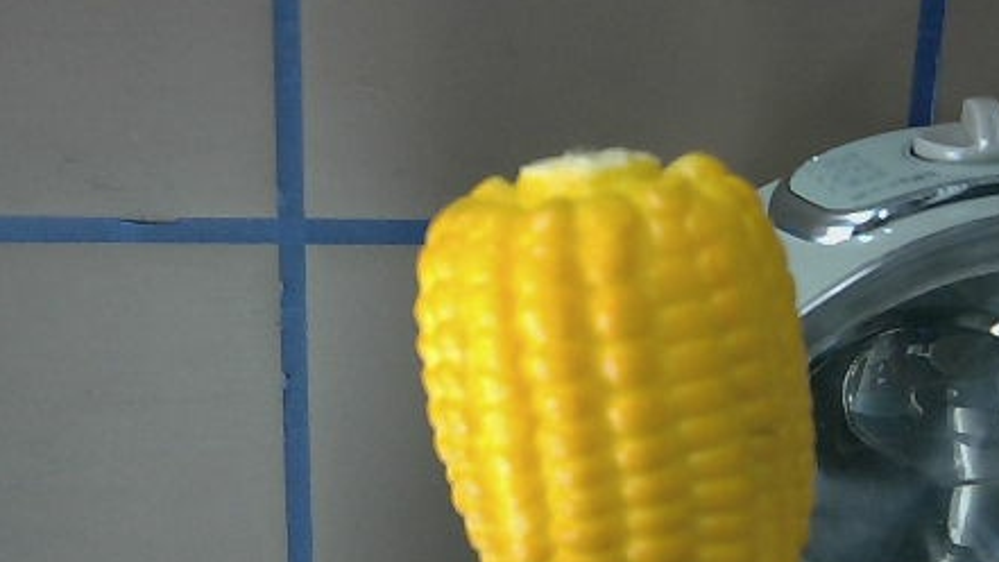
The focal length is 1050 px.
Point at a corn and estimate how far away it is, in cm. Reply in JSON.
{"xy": [612, 354], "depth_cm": 12.4}
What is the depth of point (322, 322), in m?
0.41
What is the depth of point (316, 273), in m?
0.40
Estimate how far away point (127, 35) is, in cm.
37.6
